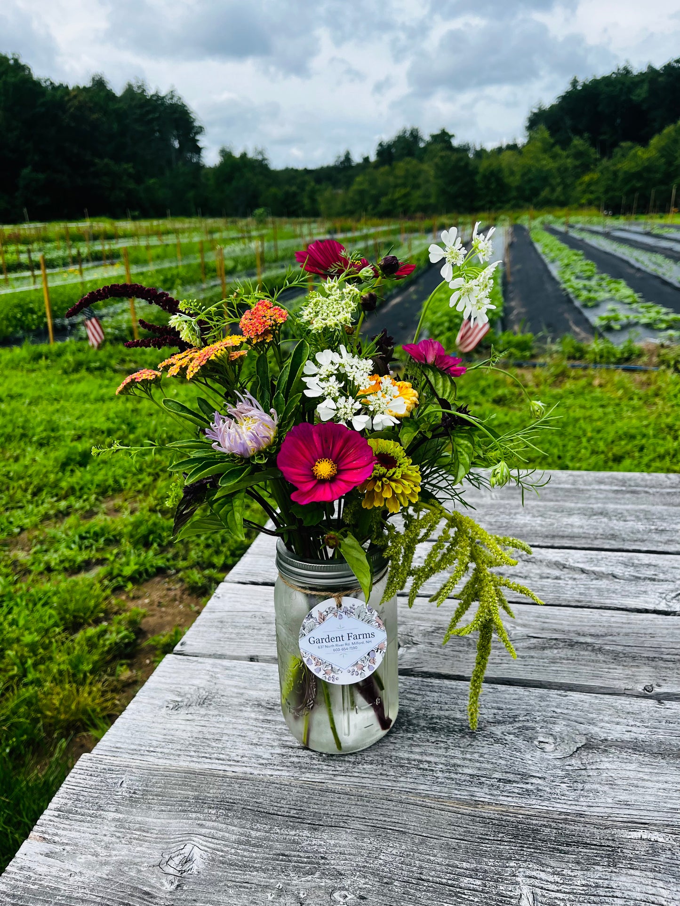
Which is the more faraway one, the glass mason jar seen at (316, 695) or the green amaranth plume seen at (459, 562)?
The glass mason jar

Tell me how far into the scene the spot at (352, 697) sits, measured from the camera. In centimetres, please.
About 66.3 cm

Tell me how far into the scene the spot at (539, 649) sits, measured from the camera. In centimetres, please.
About 81.6 cm

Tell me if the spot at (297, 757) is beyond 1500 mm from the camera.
No

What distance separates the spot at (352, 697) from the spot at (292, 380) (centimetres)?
About 28.9 cm

